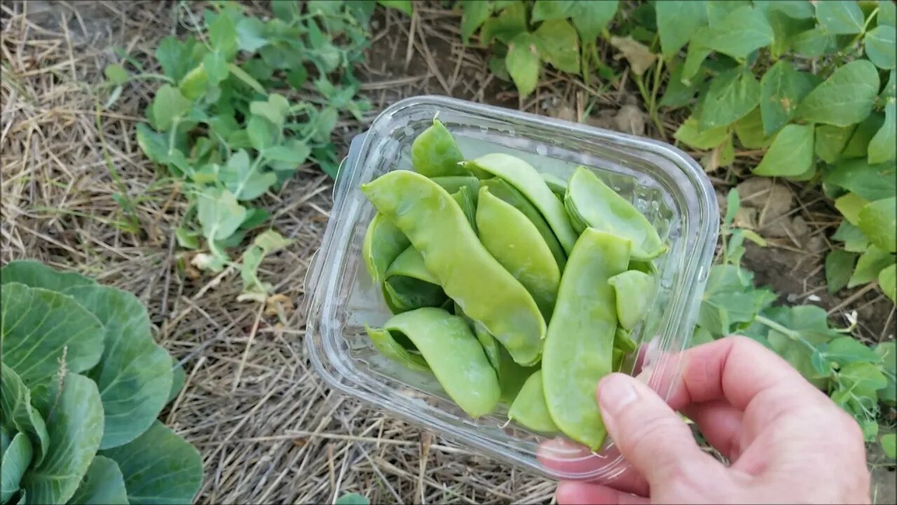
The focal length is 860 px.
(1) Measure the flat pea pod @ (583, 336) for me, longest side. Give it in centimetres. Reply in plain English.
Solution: The object referred to as the flat pea pod @ (583, 336) is roughly 8.4 cm long.
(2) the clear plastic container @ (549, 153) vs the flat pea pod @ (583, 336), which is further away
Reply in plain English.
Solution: Out of the clear plastic container @ (549, 153) and the flat pea pod @ (583, 336), the one further from the camera is the clear plastic container.
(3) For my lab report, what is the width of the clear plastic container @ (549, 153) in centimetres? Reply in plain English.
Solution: Side to side, the width of the clear plastic container @ (549, 153) is about 17.9 cm.
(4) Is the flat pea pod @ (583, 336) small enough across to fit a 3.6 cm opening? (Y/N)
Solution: Y.
